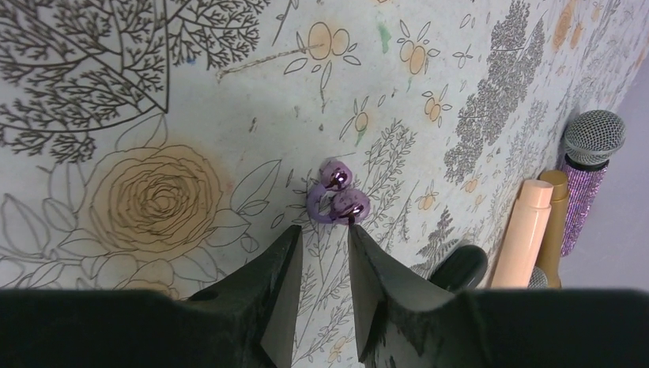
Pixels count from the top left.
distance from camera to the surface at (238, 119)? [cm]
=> Depth: 11.4 centimetres.
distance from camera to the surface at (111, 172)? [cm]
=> Depth: 9.5 centimetres.
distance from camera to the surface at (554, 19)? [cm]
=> Depth: 24.8 centimetres.
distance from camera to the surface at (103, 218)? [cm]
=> Depth: 9.7 centimetres.
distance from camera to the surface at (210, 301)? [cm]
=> Depth: 6.9 centimetres.
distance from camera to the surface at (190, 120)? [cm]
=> Depth: 10.4 centimetres.
